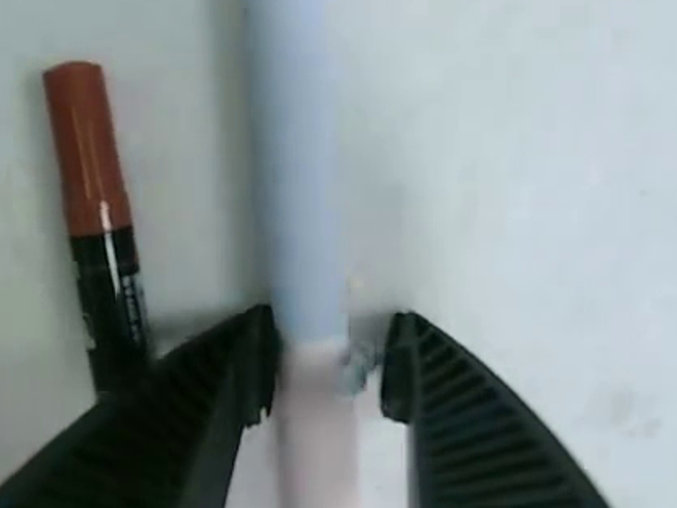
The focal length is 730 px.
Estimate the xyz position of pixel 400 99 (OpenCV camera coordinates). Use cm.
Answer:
(1.1, -2.8, 13.4)

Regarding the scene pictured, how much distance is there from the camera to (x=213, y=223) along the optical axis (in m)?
0.135

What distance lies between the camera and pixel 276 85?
0.407ft

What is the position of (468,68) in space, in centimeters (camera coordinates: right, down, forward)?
(2.4, -3.4, 13.4)

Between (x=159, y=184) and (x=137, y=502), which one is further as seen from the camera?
(x=159, y=184)

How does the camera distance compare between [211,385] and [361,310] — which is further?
[361,310]

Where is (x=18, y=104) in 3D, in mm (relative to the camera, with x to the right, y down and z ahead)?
(-56, -26, 126)

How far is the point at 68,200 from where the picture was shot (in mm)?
121

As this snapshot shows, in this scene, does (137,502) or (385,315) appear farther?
(385,315)

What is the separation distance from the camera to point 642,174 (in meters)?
0.143

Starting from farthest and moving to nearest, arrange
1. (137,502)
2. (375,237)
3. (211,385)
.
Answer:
(375,237) > (211,385) > (137,502)

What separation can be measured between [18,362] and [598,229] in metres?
0.113

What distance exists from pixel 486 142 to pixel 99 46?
0.237ft

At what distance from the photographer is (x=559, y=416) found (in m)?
0.152

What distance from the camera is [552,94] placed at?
0.137m

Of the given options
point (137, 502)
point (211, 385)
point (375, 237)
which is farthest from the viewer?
point (375, 237)

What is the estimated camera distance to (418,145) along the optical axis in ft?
0.447

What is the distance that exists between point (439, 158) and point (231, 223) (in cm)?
4.1

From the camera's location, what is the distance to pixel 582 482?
9.0 cm

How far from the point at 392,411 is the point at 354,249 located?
33 millimetres

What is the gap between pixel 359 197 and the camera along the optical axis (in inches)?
5.40

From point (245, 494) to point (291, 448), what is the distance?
0.60 inches
